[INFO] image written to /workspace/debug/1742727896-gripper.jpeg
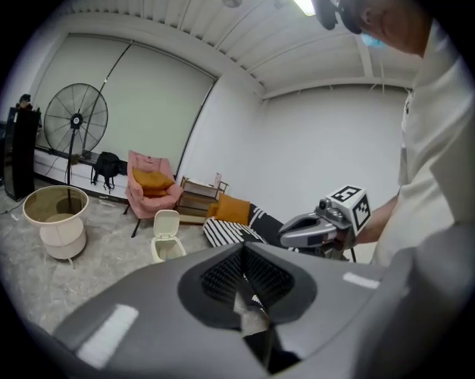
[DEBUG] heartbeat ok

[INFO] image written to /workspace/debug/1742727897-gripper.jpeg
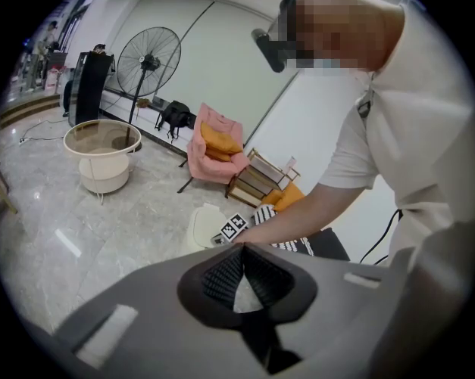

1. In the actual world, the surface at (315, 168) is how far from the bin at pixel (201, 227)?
1.89 meters
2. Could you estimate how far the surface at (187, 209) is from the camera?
1.07 meters
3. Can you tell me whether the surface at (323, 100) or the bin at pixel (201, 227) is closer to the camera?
the bin at pixel (201, 227)
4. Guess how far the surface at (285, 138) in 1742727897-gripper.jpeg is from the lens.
1.46 meters
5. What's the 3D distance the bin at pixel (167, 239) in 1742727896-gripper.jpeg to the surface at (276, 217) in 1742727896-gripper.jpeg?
1.30 meters
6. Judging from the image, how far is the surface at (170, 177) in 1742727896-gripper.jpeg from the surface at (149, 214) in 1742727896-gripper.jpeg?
0.65 meters
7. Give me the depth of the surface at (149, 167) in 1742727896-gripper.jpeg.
1.39 meters
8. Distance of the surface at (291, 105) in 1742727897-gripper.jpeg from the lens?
1.24 meters
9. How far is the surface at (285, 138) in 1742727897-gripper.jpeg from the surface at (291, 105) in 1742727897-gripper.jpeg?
0.47 meters
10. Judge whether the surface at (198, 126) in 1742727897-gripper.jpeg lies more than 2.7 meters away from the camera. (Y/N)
N
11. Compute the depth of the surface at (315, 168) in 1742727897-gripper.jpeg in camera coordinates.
1.63 meters
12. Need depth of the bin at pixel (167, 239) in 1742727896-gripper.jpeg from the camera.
0.77 meters
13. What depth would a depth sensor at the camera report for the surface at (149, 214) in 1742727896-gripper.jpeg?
1.11 meters
